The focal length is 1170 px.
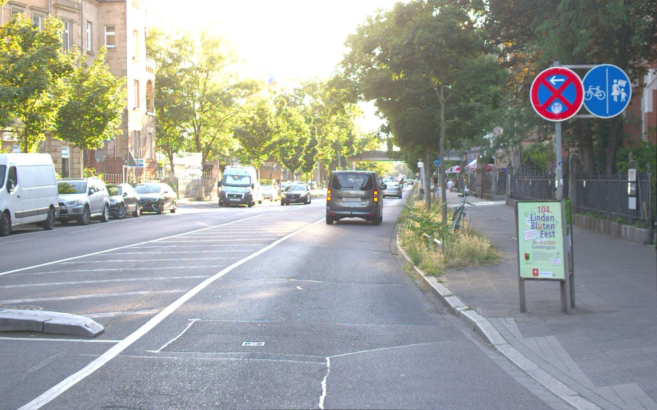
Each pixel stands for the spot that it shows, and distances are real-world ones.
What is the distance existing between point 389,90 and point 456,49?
517 inches

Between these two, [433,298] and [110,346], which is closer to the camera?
[110,346]

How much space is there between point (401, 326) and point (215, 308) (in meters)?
2.58

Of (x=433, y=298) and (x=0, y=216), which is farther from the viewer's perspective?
(x=0, y=216)

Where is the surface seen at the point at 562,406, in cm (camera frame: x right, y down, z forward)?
(180, 156, 895)

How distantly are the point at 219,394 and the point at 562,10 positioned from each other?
20.8 m

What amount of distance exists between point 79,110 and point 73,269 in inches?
1230

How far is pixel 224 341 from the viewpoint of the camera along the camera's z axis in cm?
1209

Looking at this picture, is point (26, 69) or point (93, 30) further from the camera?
point (93, 30)

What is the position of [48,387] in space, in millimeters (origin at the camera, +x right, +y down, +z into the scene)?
(-2164, 1443, 9121)

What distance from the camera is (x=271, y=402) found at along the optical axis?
8.78 m

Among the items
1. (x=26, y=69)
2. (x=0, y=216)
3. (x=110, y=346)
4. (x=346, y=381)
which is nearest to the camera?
(x=346, y=381)

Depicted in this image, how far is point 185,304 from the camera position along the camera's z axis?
15.1 meters

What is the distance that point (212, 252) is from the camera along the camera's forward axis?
84.0 ft

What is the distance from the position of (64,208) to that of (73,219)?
268cm

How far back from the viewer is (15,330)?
11.4 metres

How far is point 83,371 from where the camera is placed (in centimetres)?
993

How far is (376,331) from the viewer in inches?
518

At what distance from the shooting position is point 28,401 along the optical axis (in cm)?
855

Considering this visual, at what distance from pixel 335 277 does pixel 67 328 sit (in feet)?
28.8

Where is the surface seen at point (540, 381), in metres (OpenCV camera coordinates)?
(1.84, 1.55, 10.09)

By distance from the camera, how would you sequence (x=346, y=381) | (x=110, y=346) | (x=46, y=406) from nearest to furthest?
(x=46, y=406) < (x=346, y=381) < (x=110, y=346)

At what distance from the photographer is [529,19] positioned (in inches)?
1132
